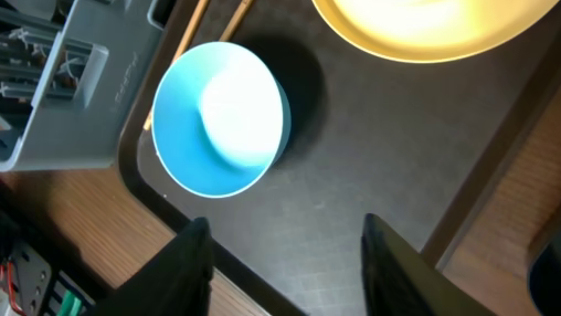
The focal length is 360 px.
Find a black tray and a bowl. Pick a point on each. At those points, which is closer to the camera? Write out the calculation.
Black tray: at (409, 129), depth: about 26.3 cm
Bowl: at (220, 104), depth: about 32.0 cm
Compare the depths: 26.3 < 32.0
Closer to the camera: black tray
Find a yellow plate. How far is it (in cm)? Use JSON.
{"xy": [445, 27], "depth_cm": 25.0}
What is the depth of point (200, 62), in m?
0.294
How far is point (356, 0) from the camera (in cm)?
27.1
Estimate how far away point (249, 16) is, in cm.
32.1
